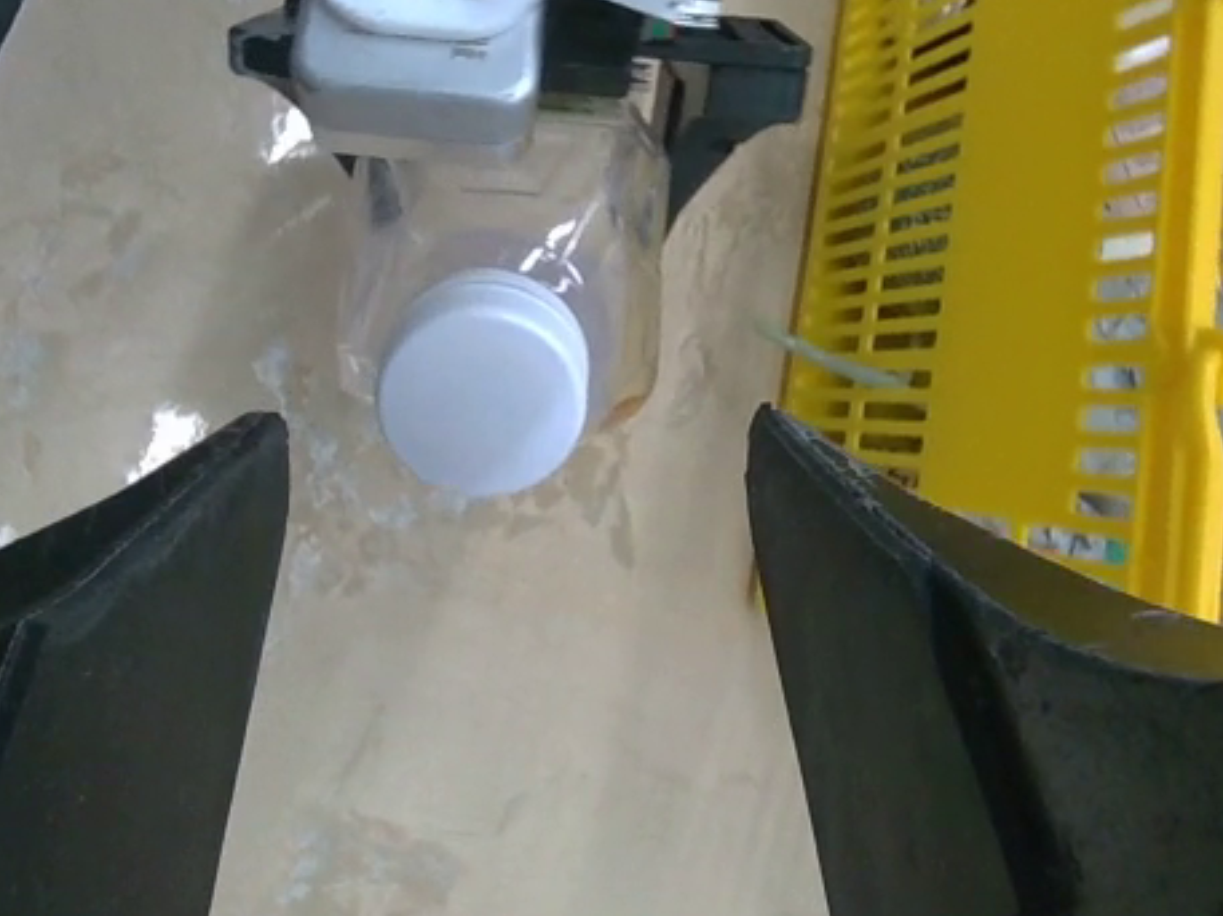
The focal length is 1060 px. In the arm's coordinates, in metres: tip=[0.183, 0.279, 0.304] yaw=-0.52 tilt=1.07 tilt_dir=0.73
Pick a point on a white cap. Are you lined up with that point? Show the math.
White cap: at (488, 365)
Where the gripper would land if it went straight down: (375, 432)
Offset right in the picture ≈ 0.015 m
Offset up in the picture ≈ 0.011 m
Picture right, in the arm's axes = (cos(yaw), sin(yaw)) = (cos(-0.52), sin(-0.52)) = (0.868, -0.497)
Picture up, in the arm's axes = (-sin(yaw), cos(yaw)) = (0.497, 0.868)
Move = offset right × picture right + offset up × picture up = 0.015 × (0.868, -0.497) + 0.011 × (0.497, 0.868) = (0.018, 0.002) m
Target = tip + move = (0.183, 0.279) + (0.018, 0.002) = (0.201, 0.281) m
Distance to move = √(0.018² + 0.002²) = 0.018 m
Lined up (within 0.02 m)? 0.018 < 0.02, so yes
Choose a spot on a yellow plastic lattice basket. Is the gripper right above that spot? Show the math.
Yellow plastic lattice basket: at (1023, 239)
Where the gripper would land if it went straight down: (375, 432)
Offset right in the picture ≈ 0.317 m
Offset up in the picture ≈ 0.077 m
Picture right, in the arm's axes = (cos(yaw), sin(yaw)) = (cos(-0.52), sin(-0.52)) = (0.868, -0.497)
Picture up, in the arm's axes = (-sin(yaw), cos(yaw)) = (0.497, 0.868)
Move = offset right × picture right + offset up × picture up = 0.317 × (0.868, -0.497) + 0.077 × (0.497, 0.868) = (0.313, -0.091) m
Target = tip + move = (0.183, 0.279) + (0.313, -0.091) = (0.496, 0.188) m
Distance to move = √(0.313² + (-0.091)²) = 0.326 m
Lined up (within 0.02 m)? 0.326 ≥ 0.02, so no
